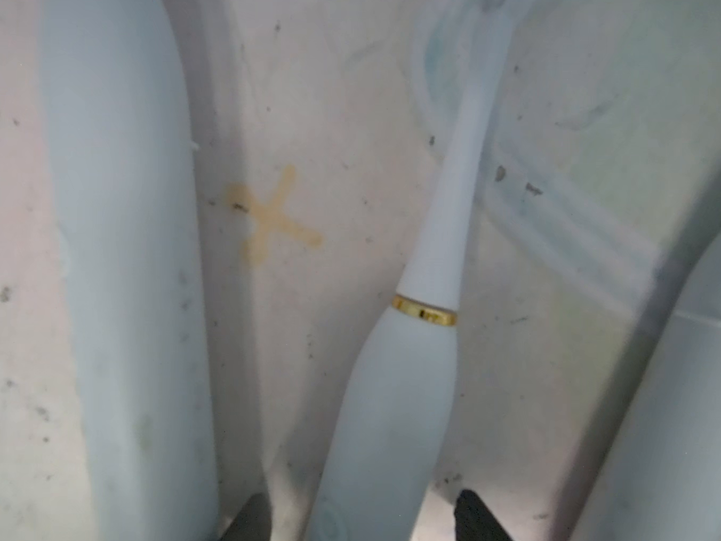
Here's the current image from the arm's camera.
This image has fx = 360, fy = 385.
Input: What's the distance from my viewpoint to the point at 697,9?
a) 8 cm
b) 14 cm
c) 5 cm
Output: a)
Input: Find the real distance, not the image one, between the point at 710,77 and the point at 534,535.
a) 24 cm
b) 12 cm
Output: b)
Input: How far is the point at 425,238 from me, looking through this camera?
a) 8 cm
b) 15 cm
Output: a)
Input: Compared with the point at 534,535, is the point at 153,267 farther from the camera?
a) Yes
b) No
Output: b)
